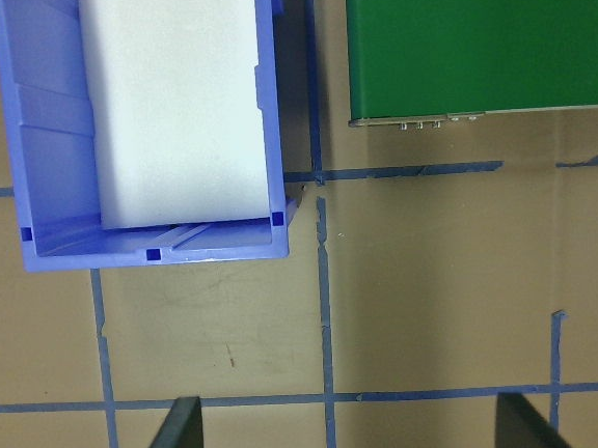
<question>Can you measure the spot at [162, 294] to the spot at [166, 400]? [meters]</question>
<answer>0.121</answer>
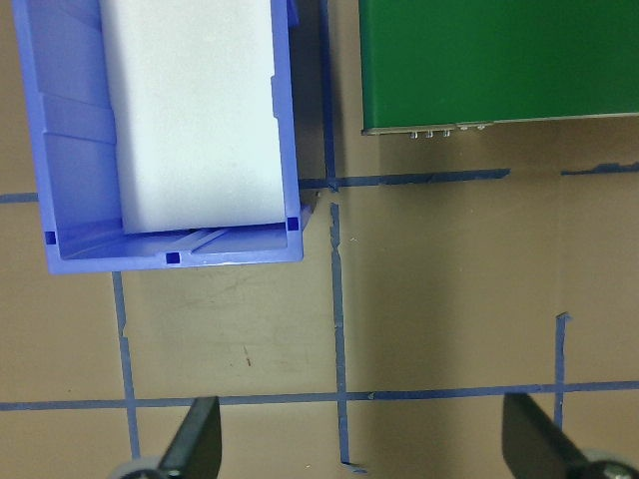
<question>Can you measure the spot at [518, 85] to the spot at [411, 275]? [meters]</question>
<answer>0.211</answer>
